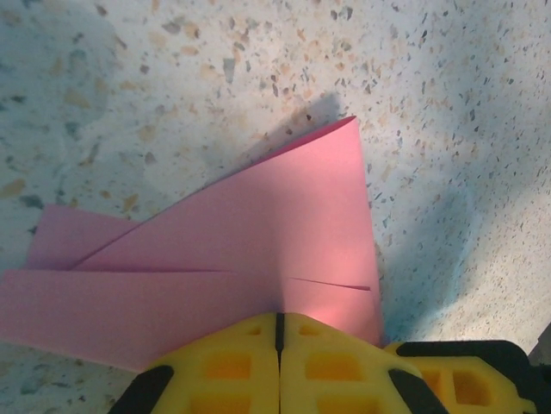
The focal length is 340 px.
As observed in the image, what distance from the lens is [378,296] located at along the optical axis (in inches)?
4.73

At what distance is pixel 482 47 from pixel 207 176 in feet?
0.349

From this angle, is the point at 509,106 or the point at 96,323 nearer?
the point at 96,323

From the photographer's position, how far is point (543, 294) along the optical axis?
28.9 centimetres

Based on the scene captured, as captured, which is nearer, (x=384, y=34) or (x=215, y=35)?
(x=215, y=35)

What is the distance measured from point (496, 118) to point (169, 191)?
0.441 ft

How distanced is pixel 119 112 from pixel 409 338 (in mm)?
150

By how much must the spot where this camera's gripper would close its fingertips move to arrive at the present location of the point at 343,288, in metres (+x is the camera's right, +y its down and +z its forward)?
(0.020, -0.009, 0.012)

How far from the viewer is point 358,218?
9.9 centimetres

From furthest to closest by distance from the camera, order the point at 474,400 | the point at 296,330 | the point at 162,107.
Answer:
the point at 474,400
the point at 296,330
the point at 162,107

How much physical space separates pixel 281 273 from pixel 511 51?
122 millimetres

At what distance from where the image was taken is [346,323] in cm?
11.3

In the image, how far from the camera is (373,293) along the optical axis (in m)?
0.117

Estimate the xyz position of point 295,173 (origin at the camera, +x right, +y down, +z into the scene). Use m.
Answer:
(0.005, -0.008, 0.080)

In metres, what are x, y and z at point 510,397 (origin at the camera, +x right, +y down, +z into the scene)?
(0.067, 0.054, 0.095)

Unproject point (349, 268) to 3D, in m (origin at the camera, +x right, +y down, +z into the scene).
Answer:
(0.023, 0.019, 0.104)

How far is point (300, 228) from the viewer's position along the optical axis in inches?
3.40

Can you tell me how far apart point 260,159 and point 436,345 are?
9.3cm

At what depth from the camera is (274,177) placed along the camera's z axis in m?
0.076

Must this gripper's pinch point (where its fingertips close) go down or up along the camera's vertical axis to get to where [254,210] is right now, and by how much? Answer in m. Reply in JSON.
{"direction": "up", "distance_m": 0.033}

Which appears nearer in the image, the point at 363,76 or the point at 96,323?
the point at 96,323

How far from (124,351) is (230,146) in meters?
0.047

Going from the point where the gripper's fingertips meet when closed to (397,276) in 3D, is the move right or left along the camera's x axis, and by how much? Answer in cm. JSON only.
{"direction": "right", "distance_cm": 4.5}

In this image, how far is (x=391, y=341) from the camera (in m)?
0.141

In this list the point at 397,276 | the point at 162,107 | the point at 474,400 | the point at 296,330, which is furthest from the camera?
the point at 397,276

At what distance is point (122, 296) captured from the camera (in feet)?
0.211

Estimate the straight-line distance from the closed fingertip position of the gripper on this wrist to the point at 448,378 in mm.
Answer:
58
